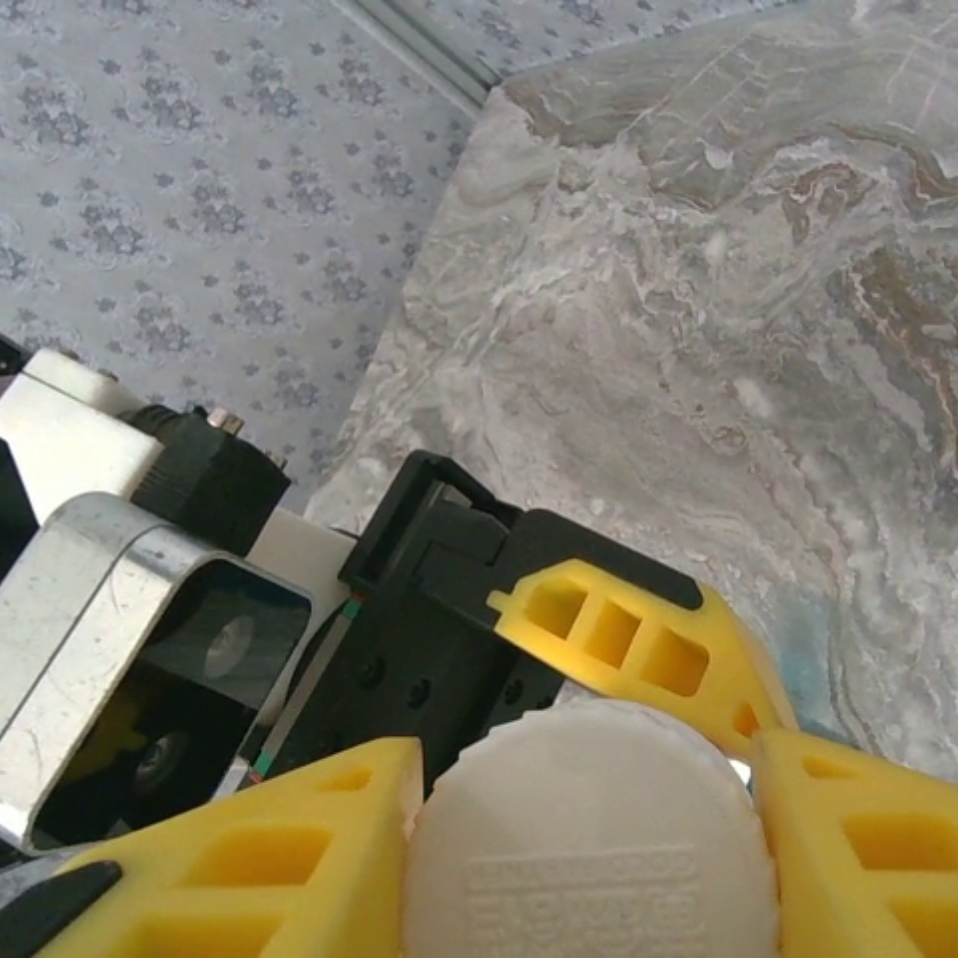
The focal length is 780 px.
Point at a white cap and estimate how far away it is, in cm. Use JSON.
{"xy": [587, 833], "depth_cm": 7.7}
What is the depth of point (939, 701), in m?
0.305
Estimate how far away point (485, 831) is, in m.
0.077
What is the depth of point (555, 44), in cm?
68.4
